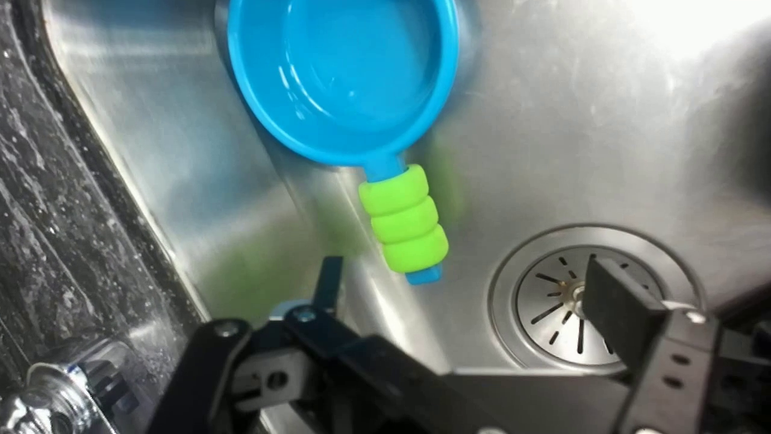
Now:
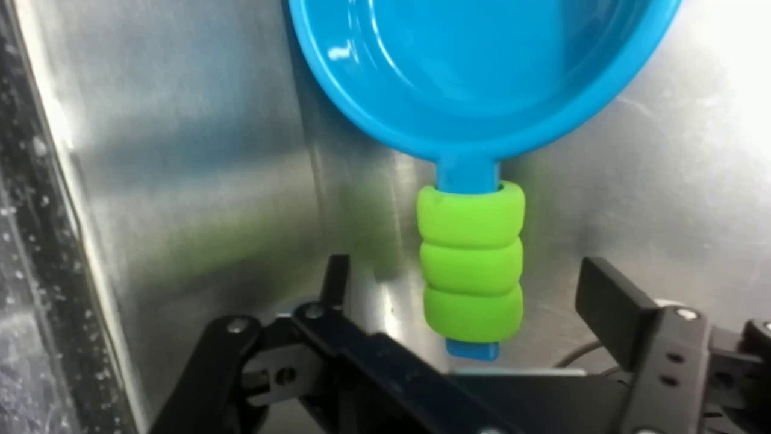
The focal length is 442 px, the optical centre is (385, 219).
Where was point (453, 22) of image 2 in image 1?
[351, 73]
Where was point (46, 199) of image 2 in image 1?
[152, 247]
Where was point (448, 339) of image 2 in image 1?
[406, 273]
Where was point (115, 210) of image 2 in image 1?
[184, 246]
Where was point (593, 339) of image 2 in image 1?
[507, 250]
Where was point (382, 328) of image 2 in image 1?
[370, 291]
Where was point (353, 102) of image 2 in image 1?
[301, 144]
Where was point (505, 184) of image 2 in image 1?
[409, 166]
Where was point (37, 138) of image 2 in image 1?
[140, 216]
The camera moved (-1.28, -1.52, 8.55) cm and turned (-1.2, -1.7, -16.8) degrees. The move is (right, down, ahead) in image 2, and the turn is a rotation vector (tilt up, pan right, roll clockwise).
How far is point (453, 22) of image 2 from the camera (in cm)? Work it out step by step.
Match in image 1: (351, 73)
Lens distortion: small
With the camera's turn undone = (351, 73) rotated by (1.2, 1.7, 16.8) degrees = (409, 61)
Parallax in x = 409 - 453 = -44 px
Pixels from centre = 409 - 385 = 24 px
Depth = (focal length * move right - pixels from centre * move ahead) / parallax = (442 * (-1.28) - 24 * 8.55) / (-44) = (-565.76 - 205.2) / (-44) = -770.96 / (-44) = 17.5 cm
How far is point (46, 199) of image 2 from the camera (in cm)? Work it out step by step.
Match in image 1: (152, 247)
Lens distortion: small
With the camera's turn undone = (152, 247) rotated by (1.2, 1.7, 16.8) degrees = (171, 172)
Parallax in x = 171 - 46 = 125 px
Pixels from centre = 171 - 385 = -214 px
Depth = (focal length * move right - pixels from centre * move ahead) / parallax = (442 * (-1.28) - (-214) * 8.55) / 125 = (-565.76 - (-1829.7)) / 125 = 1263.94 / 125 = 10.1 cm
